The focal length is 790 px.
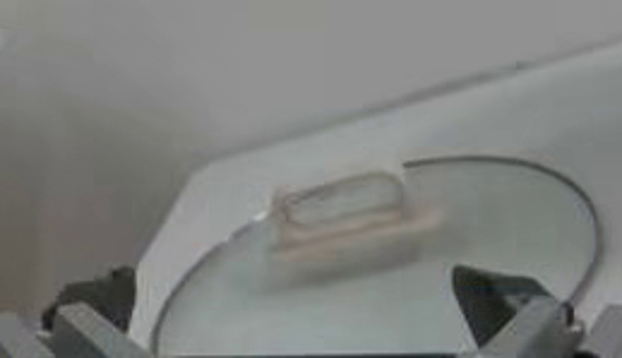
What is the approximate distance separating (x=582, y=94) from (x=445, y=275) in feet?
0.854

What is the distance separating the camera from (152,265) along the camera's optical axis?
2.112 feet

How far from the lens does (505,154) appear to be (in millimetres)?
608

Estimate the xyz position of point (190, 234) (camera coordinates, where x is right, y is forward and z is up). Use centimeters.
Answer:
(-10.3, 67.3, -4.5)

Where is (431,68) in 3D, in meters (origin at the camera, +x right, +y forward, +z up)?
(0.116, 0.781, 0.109)

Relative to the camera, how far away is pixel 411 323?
1.490 ft

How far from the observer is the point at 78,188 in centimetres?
89.4

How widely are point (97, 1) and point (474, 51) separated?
1.264 feet

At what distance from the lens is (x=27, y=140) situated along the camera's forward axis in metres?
0.878

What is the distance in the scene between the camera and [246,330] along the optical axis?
1.650ft

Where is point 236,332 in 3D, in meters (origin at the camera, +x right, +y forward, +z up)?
(-0.048, 0.504, -0.095)

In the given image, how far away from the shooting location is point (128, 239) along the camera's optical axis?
2.985 feet

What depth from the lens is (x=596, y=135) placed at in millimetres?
587

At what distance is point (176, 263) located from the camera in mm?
626
